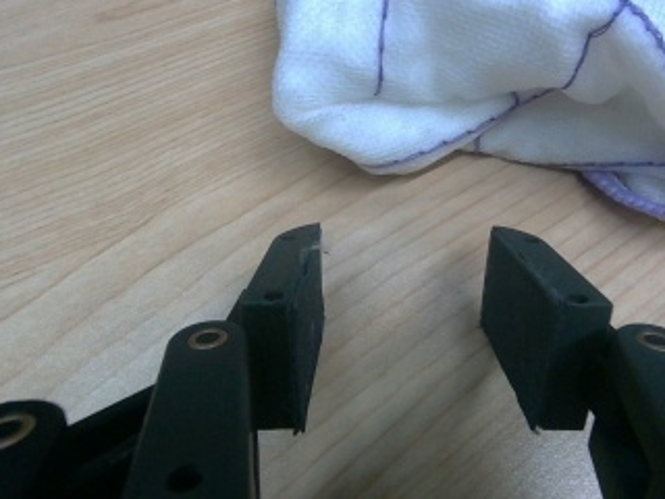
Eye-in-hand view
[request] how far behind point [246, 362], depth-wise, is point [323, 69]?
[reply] 0.037 meters
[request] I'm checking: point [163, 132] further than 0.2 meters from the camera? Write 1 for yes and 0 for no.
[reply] 0
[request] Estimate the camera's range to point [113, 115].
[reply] 0.145 meters
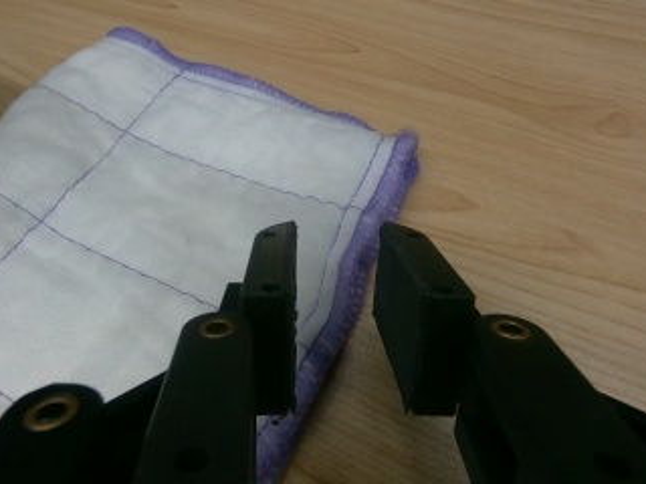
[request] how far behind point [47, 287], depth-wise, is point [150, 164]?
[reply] 0.023 meters
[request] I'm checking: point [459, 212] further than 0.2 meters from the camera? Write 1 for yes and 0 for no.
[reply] 0
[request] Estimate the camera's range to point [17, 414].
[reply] 0.054 meters
